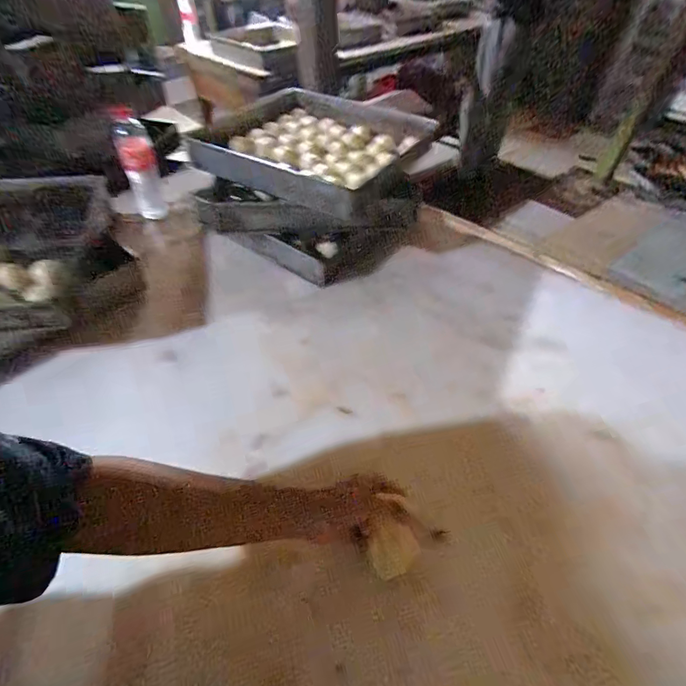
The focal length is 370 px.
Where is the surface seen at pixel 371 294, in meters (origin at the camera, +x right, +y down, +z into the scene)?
(0.056, -0.095, 0.767)

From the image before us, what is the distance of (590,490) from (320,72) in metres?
2.091

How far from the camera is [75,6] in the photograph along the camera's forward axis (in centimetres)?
98.2

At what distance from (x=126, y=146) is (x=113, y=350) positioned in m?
0.509

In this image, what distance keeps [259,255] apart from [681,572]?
88.0 centimetres

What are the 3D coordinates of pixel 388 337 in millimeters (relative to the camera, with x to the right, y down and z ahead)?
(85, -7, 713)

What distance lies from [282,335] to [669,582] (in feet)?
2.080

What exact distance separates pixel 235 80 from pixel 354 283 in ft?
6.184

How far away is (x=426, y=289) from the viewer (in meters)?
0.791

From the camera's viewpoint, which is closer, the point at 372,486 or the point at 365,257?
the point at 372,486

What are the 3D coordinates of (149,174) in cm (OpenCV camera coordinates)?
(-46.6, -40.0, 91.5)

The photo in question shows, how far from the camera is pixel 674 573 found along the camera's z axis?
1.447ft

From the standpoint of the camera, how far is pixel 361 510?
42.3 centimetres

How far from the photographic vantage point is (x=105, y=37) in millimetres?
1172

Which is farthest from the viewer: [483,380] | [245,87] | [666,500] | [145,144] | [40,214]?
[245,87]

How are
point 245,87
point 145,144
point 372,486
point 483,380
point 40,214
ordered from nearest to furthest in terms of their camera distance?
point 372,486, point 483,380, point 40,214, point 145,144, point 245,87

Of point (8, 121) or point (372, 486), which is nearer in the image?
point (372, 486)

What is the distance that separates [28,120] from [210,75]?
1.553 meters

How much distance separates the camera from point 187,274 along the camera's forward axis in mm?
892

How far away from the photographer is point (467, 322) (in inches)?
29.49

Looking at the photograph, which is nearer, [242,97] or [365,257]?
[365,257]

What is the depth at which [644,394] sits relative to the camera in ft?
2.486

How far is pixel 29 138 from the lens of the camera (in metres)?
0.976
